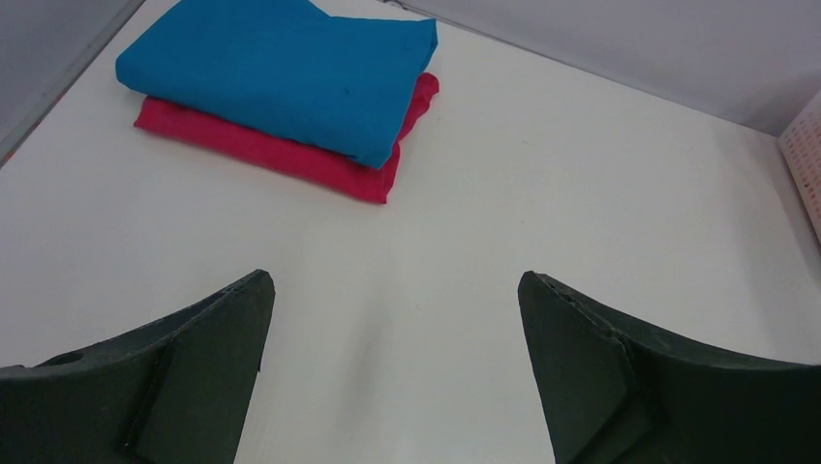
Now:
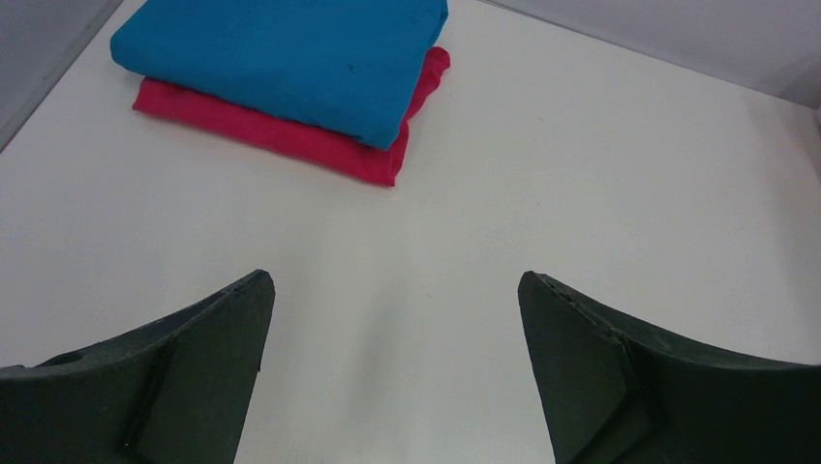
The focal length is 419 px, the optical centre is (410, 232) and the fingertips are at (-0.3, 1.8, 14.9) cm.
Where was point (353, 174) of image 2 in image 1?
[347, 191]
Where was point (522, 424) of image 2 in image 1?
[510, 429]
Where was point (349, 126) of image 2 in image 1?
[343, 146]
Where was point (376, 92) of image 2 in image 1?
[370, 114]
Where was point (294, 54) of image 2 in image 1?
[293, 78]
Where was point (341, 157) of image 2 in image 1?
[336, 175]
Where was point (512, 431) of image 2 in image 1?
[500, 436]
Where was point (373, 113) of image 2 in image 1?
[367, 134]
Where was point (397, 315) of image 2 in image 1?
[388, 324]
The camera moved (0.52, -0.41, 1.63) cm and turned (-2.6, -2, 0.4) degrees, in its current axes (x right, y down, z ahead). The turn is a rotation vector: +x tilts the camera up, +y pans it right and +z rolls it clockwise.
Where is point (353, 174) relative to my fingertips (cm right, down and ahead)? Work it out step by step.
Same point in image 1: (347, 191)
Lens distortion: small
Without the rotation = (347, 191) rotated by (2.6, 2, -0.4) degrees = (361, 172)
Parallax in x = 361 - 353 = 8 px, too small to triangulate
Depth by eye ≈ 36.5 cm
Right of the camera = (x - centre x) · depth / focal length = (353 - 410) · 36.5 / 419 = -5.0 cm
Down from the camera = (y - centre y) · depth / focal length = (174 - 232) · 36.5 / 419 = -5.1 cm
Offset = (right, down, depth) - fingertips = (-5.0, -5.1, 36.5) - (-0.3, 1.8, 14.9) = (-4.7, -6.9, 21.6) cm
If I closed now, would that point be between the fingertips? no
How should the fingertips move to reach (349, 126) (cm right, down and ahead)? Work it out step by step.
Same point in image 1: (343, 146)
Lens distortion: small
Without the rotation = (343, 146) rotated by (2.6, 2, -0.4) degrees = (357, 127)
Parallax in x = 357 - 349 = 8 px, too small to triangulate
Depth by eye ≈ 32.9 cm
Right of the camera = (x - centre x) · depth / focal length = (349 - 410) · 32.9 / 419 = -4.8 cm
Down from the camera = (y - centre y) · depth / focal length = (126 - 232) · 32.9 / 419 = -8.3 cm
Offset = (right, down, depth) - fingertips = (-4.8, -8.3, 32.9) - (-0.3, 1.8, 14.9) = (-4.5, -10.1, 18.0) cm
If I closed now, would that point be between the fingertips? no
